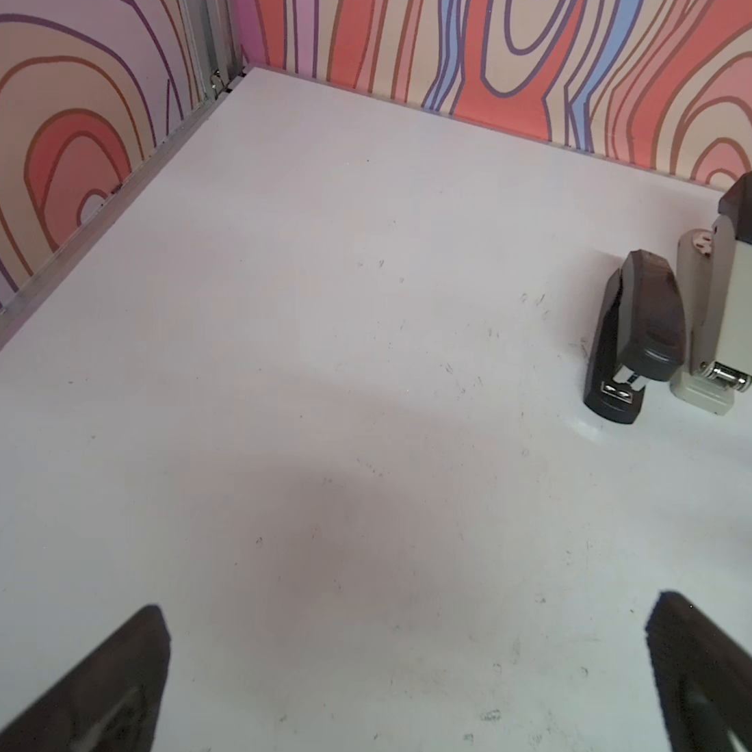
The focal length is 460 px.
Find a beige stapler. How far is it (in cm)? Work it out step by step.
Pixel: (727, 257)
Opposite edges: (702, 408), (740, 177)
Span in the image = sqrt((740 - 702)^2 + (408 - 177)^2) = 234 px
Real span: about 14.5 cm
Distance = focal length * real span / span in the image = 460 * 14.5 / 234 = 28.5 cm
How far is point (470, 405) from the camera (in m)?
0.248
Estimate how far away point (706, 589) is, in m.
0.210
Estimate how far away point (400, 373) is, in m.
0.255
